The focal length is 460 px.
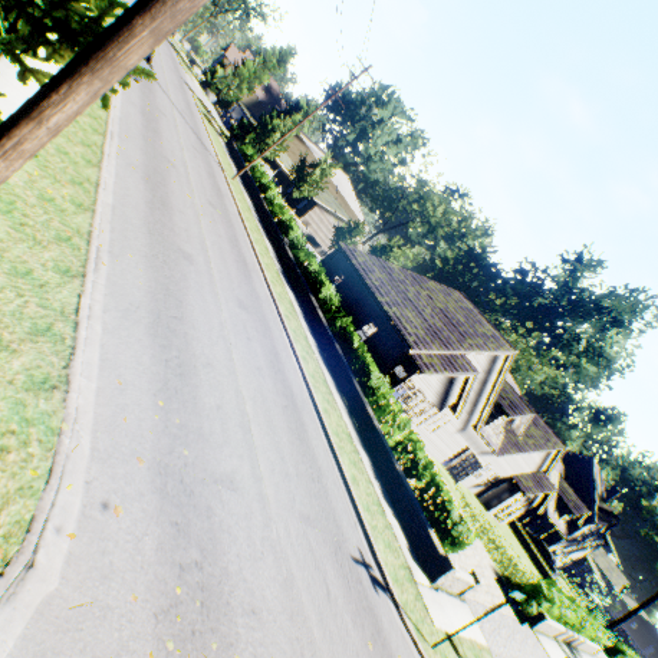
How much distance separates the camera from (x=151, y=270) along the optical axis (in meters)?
11.1

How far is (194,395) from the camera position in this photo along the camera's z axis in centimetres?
921

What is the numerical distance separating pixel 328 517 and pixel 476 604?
33.1ft

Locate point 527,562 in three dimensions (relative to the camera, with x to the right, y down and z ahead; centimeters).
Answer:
(1622, 1892, 3937)

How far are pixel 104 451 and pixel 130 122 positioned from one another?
16107 millimetres

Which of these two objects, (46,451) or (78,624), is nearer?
(78,624)

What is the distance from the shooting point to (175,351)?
9.66m

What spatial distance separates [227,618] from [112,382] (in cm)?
375

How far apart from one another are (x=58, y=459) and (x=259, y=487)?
448 centimetres

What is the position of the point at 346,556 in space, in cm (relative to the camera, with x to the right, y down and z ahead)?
(39, 508, 1075)

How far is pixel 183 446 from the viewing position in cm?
788

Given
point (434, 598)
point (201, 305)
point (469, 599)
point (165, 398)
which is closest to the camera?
point (165, 398)

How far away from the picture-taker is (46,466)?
5.23m

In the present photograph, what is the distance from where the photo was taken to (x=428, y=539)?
49.2ft

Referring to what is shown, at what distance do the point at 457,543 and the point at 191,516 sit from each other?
436 inches

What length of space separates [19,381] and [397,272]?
82.7 ft

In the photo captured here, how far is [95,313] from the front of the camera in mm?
7994

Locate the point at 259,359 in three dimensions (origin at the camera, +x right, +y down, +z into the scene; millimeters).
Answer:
(-2091, 873, 13737)

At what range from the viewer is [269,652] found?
670cm

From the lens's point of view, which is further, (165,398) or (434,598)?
(434,598)

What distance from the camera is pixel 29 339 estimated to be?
6.13m

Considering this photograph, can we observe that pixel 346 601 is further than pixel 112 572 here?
Yes

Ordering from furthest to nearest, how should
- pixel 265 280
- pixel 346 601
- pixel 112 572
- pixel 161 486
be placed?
pixel 265 280 > pixel 346 601 > pixel 161 486 > pixel 112 572
